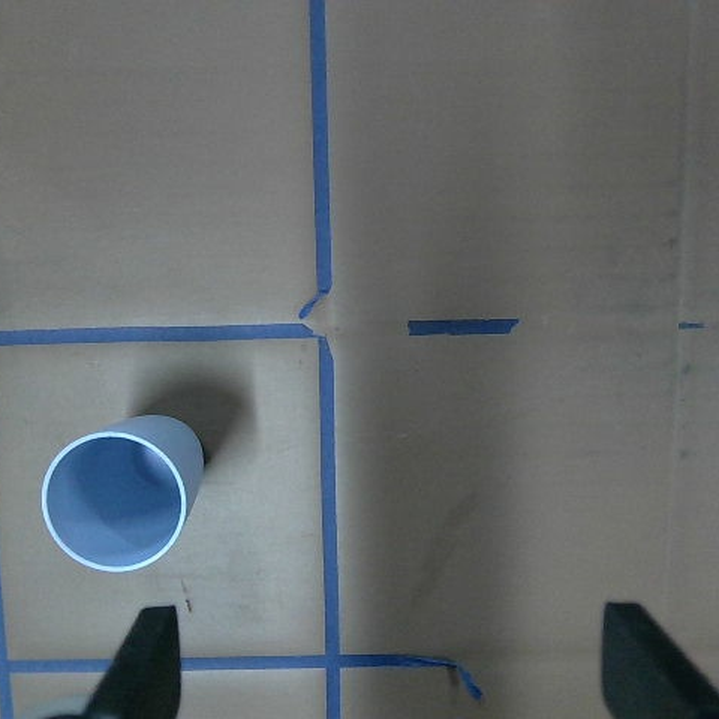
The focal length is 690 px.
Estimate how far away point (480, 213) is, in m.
0.458
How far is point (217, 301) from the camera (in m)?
0.467
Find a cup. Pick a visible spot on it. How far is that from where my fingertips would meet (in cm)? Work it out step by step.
Where the fingertips would meet: pixel (394, 611), depth ≈ 16.0 cm
Cup: pixel (122, 486), depth ≈ 46.4 cm
Forward = object depth − fingertip depth = 46.4 − 16.0 = 30.4 cm
Right of the fingertips ≈ -16.0 cm
Down from the fingertips ≈ 2.7 cm
Total distance = √(forward² + right² + down²) = √(30.4² + (-16.0)² + 2.7²) = 34.5 cm
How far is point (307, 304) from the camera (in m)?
0.465
